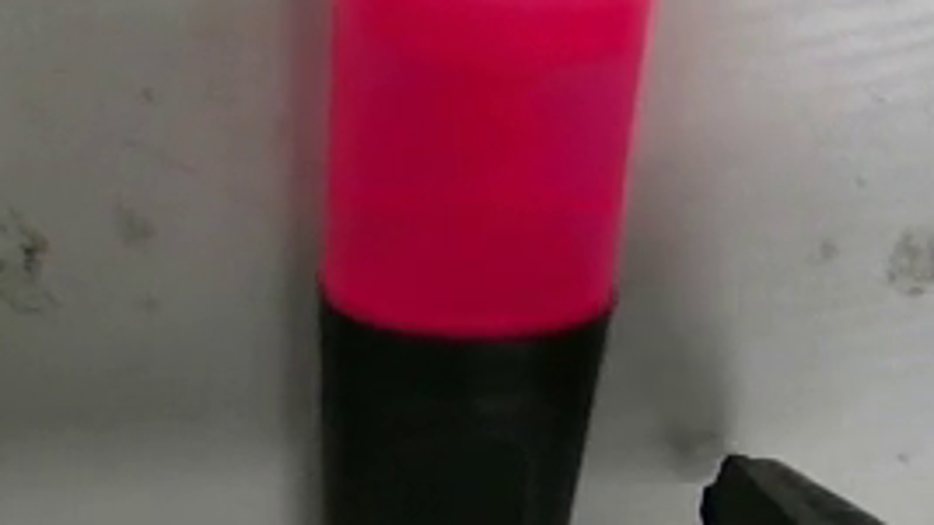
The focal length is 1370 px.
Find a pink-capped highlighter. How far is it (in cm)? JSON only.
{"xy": [487, 36], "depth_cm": 10.6}
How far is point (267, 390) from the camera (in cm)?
14.4
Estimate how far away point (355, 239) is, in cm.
12.1
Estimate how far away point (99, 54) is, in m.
0.121
